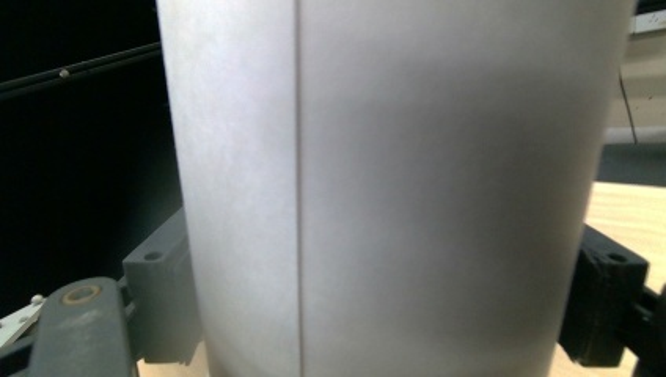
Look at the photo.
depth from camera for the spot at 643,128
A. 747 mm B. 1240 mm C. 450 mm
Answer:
B
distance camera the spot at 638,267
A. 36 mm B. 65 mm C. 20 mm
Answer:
B
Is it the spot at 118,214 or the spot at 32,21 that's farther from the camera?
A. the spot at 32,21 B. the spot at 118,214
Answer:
B
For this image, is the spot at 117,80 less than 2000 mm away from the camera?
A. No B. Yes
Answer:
B
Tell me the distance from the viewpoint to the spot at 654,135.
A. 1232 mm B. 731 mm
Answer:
A
